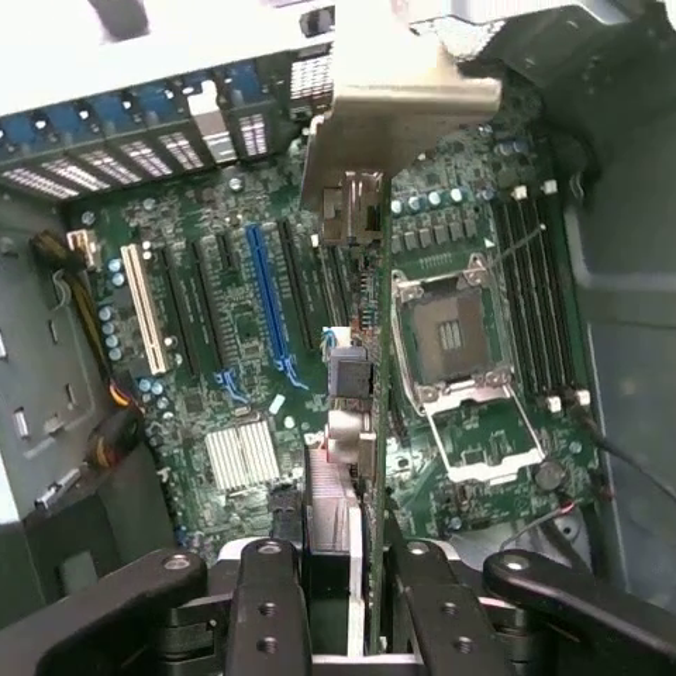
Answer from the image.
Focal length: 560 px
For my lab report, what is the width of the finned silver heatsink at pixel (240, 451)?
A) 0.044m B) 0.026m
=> A
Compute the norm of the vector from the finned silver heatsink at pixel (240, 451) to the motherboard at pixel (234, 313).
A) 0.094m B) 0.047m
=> A
